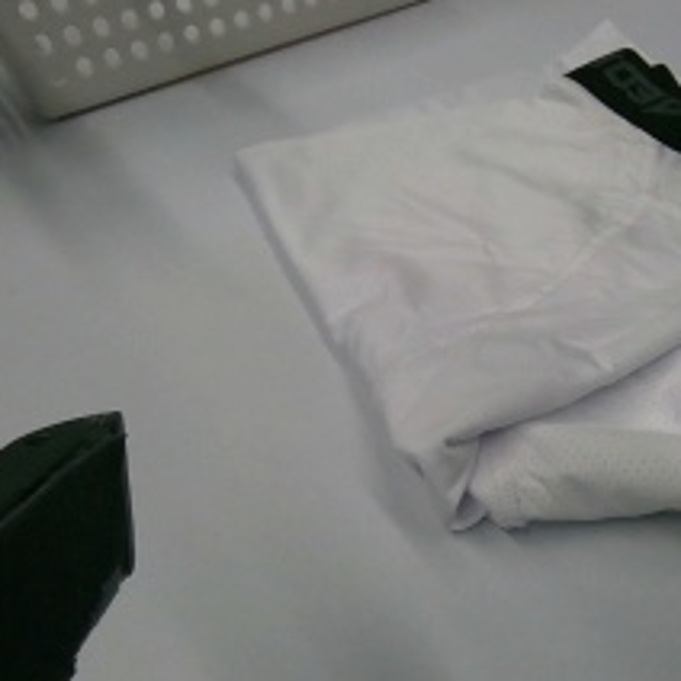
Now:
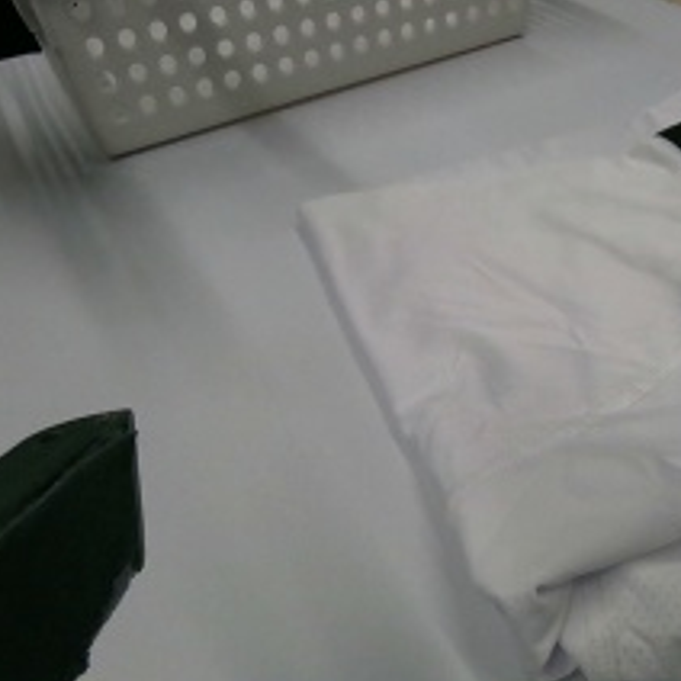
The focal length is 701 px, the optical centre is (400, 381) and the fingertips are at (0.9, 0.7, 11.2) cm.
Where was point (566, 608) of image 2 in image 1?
[474, 462]
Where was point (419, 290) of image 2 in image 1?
[347, 221]
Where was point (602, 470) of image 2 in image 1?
[505, 352]
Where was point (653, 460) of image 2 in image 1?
[550, 342]
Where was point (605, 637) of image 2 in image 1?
[507, 482]
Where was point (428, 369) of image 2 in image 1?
[355, 286]
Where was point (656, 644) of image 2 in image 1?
[549, 483]
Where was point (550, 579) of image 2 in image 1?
[457, 433]
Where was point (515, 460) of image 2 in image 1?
[431, 349]
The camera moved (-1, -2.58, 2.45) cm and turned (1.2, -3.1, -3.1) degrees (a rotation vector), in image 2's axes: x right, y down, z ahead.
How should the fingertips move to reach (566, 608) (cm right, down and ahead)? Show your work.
Same point in image 1: (474, 462)
Lens distortion: small
With the camera's turn undone = (474, 462) rotated by (-1.2, 3.1, 3.1) degrees = (508, 482)
Disparity in y = 482 − 608 = -126 px
Pixels from centre = 482 − 381 = 101 px
Depth = (focal length × move down − pixels from centre × move ahead) / disparity = (701 × (-2.58) − 101 × 2.45) / (-126) = (-1808.58 − 247.45) / (-126) = -2056.03 / (-126) = 16.3 cm
Right of the camera = (x − centre x) × depth / focal length = (566 − 400) × 16.3 / 701 = 3.9 cm
Down from the camera = (y − centre y) × depth / focal length = (608 − 381) × 16.3 / 701 = 5.3 cm
Offset = (right, down, depth) − fingertips = (3.9, 5.3, 16.3) − (0.9, 0.7, 11.2) = (3.0, 4.6, 5.1) cm
Is that point where the fingertips would close? no
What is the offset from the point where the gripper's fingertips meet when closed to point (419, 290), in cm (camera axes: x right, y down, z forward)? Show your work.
Same point in image 1: (347, 221)
Lens distortion: small
With the camera's turn undone = (347, 221) rotated by (-1.2, 3.1, 3.1) degrees = (393, 235)
Disparity in y = 235 − 290 = -55 px
Pixels from centre = 235 − 381 = -146 px
Depth = (focal length × move down − pixels from centre × move ahead) / disparity = (701 × (-2.58) − (-146) × 2.45) / (-55) = (-1808.58 − (-357.7)) / (-55) = -1450.88 / (-55) = 26.4 cm
Right of the camera = (x − centre x) × depth / focal length = (419 − 400) × 26.4 / 701 = 0.7 cm
Down from the camera = (y − centre y) × depth / focal length = (290 − 381) × 26.4 / 701 = -3.4 cm
Offset = (right, down, depth) − fingertips = (0.7, -3.4, 26.4) − (0.9, 0.7, 11.2) = (-0.2, -4.1, 15.2) cm
Is that point where the fingertips would close? no
